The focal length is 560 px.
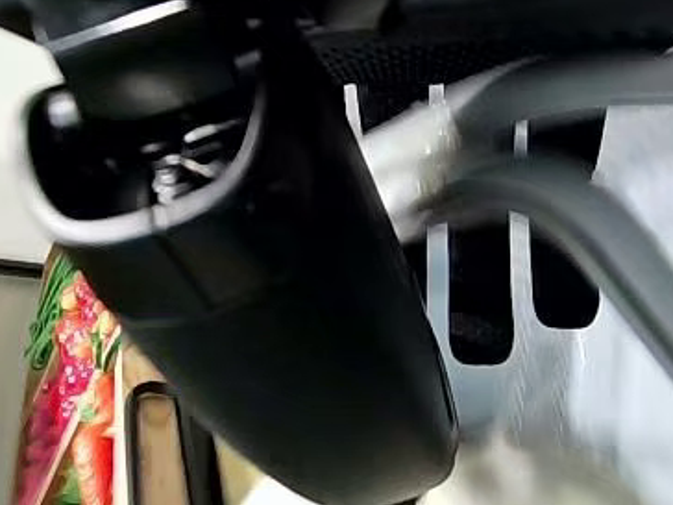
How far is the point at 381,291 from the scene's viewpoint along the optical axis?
0.070 metres

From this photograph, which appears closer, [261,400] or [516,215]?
[261,400]

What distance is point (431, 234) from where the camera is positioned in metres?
0.116

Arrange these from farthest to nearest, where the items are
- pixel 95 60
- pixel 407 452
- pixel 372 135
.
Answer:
pixel 372 135
pixel 407 452
pixel 95 60

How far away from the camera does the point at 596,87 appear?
10.4cm

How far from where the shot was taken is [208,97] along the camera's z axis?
57 millimetres

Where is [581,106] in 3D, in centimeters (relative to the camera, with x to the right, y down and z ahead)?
(5.0, -3.0, 10.7)

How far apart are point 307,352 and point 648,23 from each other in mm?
55

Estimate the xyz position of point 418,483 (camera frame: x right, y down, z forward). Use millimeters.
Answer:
(13, 38, 90)

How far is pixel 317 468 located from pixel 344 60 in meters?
0.057

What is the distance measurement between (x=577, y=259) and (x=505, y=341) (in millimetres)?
26

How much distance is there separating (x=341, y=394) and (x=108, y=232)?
0.033 meters

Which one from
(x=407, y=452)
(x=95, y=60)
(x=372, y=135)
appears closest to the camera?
(x=95, y=60)

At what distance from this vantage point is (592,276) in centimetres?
11.9

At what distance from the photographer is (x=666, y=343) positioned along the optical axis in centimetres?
15.2

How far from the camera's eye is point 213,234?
5.6cm

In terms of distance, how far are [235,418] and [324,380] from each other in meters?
0.012

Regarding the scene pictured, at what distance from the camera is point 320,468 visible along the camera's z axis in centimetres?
7.8

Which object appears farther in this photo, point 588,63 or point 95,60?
point 588,63

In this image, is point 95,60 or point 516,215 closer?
point 95,60

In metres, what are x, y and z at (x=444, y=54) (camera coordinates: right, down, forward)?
(0.016, -0.028, 0.078)

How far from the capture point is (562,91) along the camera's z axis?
10.4 cm
